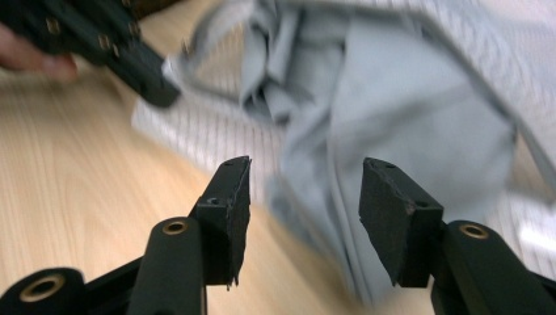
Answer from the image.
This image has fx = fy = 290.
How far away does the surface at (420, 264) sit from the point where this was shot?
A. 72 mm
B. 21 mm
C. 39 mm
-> A. 72 mm
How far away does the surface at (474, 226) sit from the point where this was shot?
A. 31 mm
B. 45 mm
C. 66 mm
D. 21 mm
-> C. 66 mm
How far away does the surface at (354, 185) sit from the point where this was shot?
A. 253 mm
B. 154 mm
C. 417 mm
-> B. 154 mm
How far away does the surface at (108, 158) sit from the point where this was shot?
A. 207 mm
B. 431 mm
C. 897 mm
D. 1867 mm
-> A. 207 mm
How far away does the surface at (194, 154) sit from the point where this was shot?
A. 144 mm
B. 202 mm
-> B. 202 mm
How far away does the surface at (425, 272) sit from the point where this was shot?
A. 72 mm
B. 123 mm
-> A. 72 mm
